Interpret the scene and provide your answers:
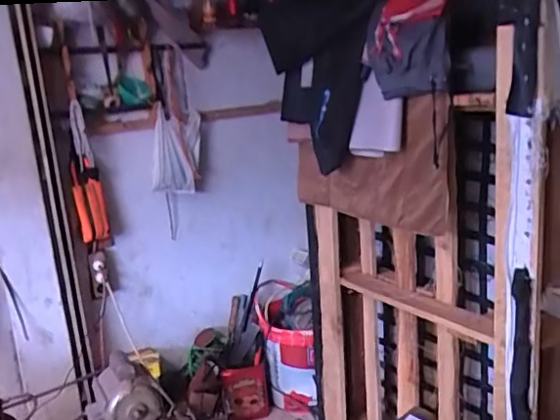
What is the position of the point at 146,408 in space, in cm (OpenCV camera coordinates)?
(-34.3, 50.9, 144.8)

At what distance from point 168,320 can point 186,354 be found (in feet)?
0.45

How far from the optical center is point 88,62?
5.548ft

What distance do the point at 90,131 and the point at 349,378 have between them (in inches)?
46.01

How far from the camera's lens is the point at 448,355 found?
1733mm

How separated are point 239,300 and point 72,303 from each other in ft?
1.99

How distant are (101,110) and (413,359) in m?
1.22

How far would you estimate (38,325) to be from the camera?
1.70 metres

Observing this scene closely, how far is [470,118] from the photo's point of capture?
1.46 metres

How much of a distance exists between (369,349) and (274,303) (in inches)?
17.63

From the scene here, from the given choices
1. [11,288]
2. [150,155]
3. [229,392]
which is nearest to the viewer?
[11,288]

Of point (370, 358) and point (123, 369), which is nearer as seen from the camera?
point (123, 369)

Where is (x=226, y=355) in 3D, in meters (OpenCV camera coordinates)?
(-0.195, 0.526, 2.050)

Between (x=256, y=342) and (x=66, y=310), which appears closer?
(x=66, y=310)

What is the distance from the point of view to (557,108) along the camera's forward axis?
1163mm

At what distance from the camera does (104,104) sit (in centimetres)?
172.0

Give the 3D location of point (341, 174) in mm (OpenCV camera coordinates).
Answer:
(169, -98, 1553)

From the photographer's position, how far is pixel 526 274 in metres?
1.19

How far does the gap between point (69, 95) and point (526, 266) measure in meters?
1.32

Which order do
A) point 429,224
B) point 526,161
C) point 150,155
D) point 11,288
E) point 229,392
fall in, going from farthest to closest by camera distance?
point 229,392 → point 150,155 → point 11,288 → point 429,224 → point 526,161

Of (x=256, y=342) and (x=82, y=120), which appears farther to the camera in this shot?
(x=256, y=342)

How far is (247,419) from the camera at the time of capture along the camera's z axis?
2.04 m

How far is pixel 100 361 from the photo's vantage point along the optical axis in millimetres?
1783
